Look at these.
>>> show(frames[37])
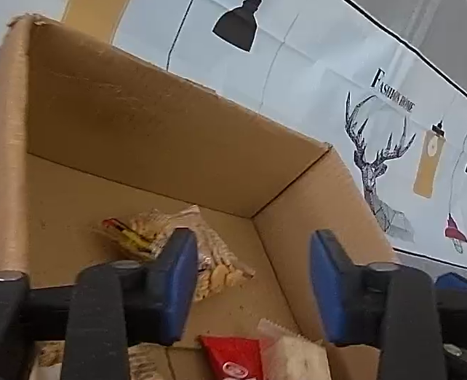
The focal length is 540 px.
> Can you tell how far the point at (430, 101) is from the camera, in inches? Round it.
33 inches
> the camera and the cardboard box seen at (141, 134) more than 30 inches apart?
no
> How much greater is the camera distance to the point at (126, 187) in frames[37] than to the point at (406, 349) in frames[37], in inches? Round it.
13 inches
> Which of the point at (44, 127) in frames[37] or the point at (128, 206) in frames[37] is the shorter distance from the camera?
the point at (44, 127) in frames[37]
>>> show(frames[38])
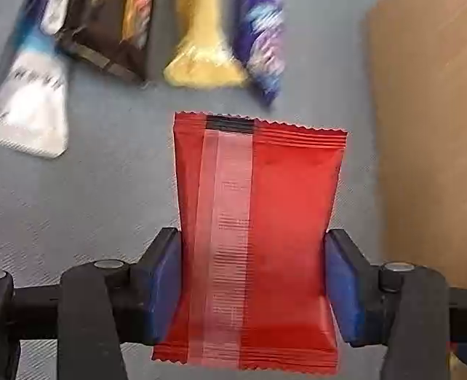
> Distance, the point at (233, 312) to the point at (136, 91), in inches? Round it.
6 inches
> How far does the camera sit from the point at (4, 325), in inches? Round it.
3 inches
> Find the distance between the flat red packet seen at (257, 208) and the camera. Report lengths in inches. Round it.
6 inches
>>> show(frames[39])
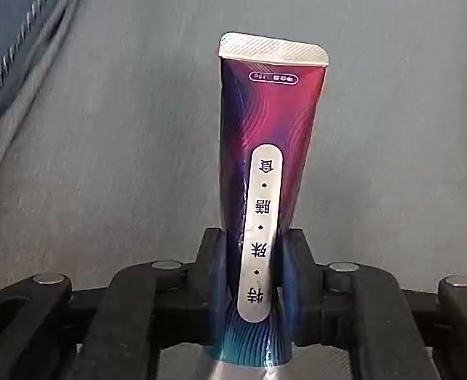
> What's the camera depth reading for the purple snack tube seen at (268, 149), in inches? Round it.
6 inches
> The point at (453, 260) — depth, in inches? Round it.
10 inches
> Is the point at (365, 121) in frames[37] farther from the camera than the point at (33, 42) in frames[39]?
yes
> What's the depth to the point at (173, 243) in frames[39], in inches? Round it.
9 inches
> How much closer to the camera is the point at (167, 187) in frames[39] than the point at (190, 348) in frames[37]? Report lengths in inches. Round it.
4 inches
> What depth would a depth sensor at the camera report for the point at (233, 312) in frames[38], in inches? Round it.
6 inches
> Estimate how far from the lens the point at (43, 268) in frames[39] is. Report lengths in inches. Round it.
8 inches
